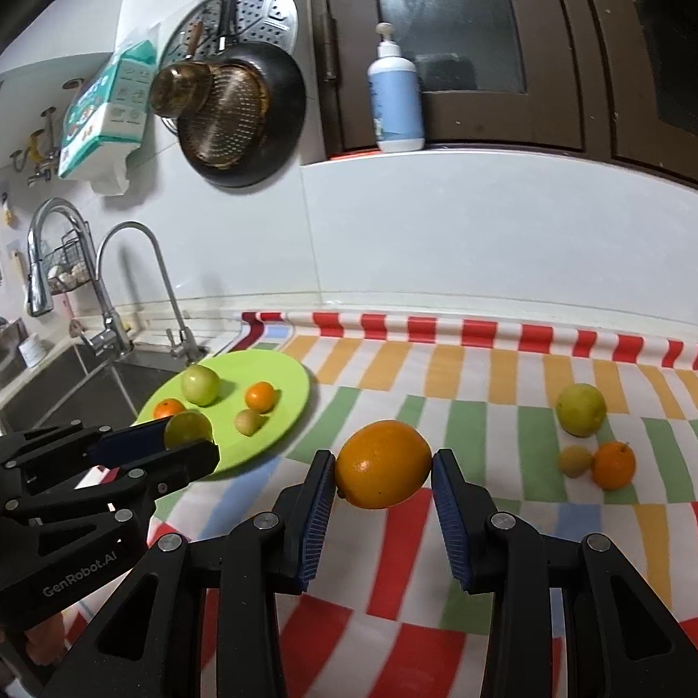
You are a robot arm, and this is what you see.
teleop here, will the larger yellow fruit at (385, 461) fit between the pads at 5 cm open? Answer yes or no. Yes
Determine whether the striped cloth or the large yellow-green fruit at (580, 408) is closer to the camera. striped cloth
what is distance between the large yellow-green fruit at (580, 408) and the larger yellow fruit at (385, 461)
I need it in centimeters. 22.7
